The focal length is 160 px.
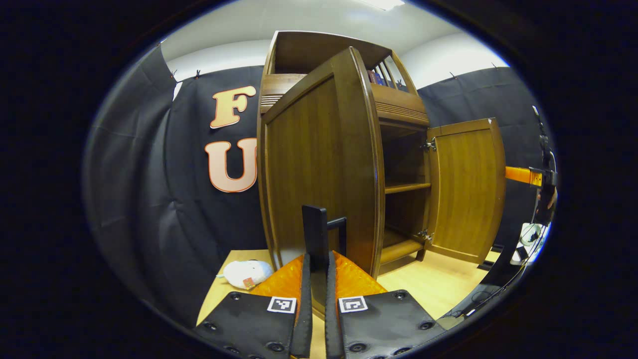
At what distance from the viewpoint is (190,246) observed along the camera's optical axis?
0.612 metres

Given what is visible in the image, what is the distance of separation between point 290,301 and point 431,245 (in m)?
0.626

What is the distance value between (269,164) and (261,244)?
754 mm

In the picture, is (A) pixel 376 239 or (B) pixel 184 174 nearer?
(A) pixel 376 239

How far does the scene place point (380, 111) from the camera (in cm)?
38.9

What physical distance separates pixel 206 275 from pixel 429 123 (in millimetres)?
1411

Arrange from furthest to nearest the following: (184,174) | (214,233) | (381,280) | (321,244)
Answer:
(214,233), (184,174), (381,280), (321,244)

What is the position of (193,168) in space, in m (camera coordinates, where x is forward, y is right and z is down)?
(0.710, -0.710, -0.086)

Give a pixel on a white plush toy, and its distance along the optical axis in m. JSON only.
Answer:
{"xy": [246, 273], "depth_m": 0.414}

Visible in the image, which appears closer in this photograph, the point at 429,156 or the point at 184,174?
the point at 429,156

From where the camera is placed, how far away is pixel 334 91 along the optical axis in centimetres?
15.0

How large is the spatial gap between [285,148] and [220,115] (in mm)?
776

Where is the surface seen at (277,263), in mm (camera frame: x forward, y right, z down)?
(359, -104, 242)

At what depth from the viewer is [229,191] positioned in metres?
0.771

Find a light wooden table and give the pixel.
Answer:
(428, 284)

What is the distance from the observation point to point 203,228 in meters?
0.735

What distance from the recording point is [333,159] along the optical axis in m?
0.164

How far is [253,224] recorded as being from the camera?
835mm

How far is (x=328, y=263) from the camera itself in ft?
0.352
